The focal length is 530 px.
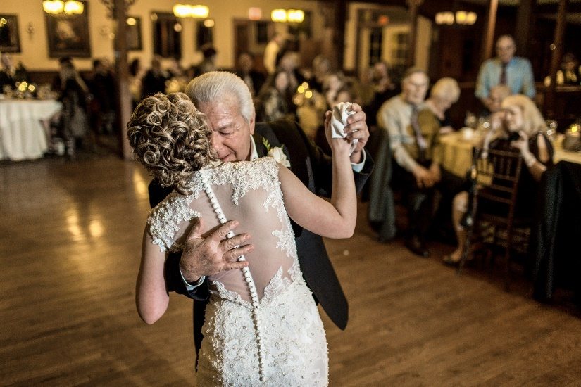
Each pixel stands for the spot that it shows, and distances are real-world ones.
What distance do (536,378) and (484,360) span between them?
9.4 inches

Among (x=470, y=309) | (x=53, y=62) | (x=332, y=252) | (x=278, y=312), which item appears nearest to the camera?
(x=278, y=312)

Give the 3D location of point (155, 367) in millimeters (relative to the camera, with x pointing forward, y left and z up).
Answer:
(2488, 638, -822)

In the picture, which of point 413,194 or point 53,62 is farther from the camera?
point 53,62

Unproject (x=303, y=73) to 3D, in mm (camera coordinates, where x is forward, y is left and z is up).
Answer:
(8797, -223, 2002)

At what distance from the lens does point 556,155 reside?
362 cm

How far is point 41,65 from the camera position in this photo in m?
11.2

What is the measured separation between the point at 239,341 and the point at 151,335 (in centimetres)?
166

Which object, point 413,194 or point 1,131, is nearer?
point 413,194

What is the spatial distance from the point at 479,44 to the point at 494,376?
1096cm

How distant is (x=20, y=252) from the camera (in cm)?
392

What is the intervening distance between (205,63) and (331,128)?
676cm

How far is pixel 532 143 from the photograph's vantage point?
134 inches

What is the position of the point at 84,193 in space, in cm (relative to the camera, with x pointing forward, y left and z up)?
(557, 217, 0)

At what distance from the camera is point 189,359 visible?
2.55 metres

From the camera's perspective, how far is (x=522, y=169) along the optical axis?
342 centimetres

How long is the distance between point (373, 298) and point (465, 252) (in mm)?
811

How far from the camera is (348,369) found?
2477 millimetres

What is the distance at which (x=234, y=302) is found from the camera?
1293mm

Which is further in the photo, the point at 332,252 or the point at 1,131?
the point at 1,131

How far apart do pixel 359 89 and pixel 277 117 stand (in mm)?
2078

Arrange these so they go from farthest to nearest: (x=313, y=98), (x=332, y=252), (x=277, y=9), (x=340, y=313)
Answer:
(x=277, y=9)
(x=313, y=98)
(x=332, y=252)
(x=340, y=313)

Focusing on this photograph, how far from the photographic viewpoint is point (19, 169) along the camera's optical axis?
671cm
